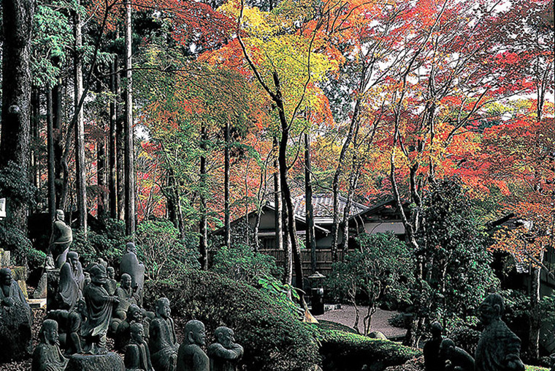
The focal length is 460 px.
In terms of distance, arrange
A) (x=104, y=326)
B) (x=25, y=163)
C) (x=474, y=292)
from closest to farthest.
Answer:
1. (x=104, y=326)
2. (x=474, y=292)
3. (x=25, y=163)

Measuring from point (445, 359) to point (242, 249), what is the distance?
10.2m

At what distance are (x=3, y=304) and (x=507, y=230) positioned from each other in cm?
1242

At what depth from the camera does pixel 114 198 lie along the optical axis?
20094 mm

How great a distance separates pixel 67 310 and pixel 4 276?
1215 mm

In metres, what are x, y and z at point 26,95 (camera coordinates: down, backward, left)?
(-2.25, -11.55, 6.29)

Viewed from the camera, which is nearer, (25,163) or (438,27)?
(25,163)

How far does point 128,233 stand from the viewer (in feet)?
50.1

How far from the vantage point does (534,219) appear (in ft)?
38.4

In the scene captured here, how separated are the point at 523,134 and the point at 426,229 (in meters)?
3.84

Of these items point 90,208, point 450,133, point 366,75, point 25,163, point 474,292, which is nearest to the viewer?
point 474,292

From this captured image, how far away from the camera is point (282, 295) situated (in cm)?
971

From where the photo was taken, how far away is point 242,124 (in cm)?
1536

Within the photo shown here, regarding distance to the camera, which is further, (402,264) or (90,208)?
(90,208)

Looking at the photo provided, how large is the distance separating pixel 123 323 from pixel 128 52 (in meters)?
10.2

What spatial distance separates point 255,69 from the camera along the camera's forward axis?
11.9 meters

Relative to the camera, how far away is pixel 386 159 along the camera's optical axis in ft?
59.3

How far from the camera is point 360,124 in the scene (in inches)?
812

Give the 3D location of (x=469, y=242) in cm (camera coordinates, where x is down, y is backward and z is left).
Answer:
(110, -891, -371)

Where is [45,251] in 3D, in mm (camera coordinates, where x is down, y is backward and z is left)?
(2385, -16703, 8414)

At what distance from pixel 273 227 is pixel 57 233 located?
61.2 ft

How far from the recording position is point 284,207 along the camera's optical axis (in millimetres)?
18922

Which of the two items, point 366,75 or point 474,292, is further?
point 366,75
